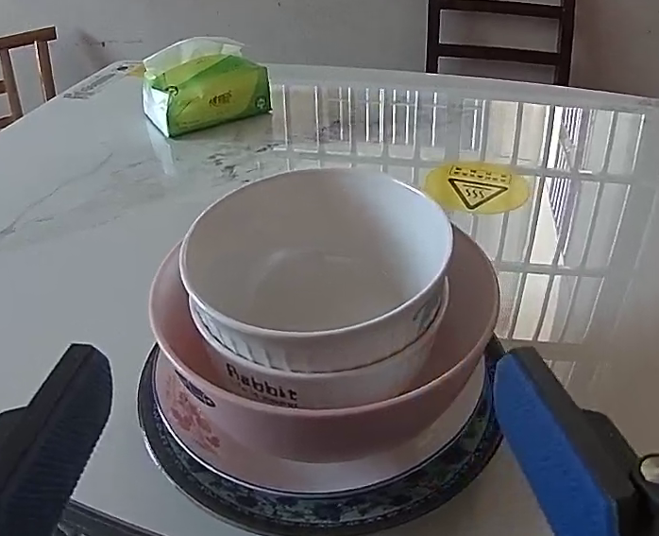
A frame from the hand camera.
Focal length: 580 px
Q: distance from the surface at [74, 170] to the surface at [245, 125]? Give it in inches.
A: 7.7 inches.
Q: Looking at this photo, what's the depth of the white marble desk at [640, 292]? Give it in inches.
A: 14.8 inches.
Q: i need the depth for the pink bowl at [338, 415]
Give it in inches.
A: 7.7 inches.
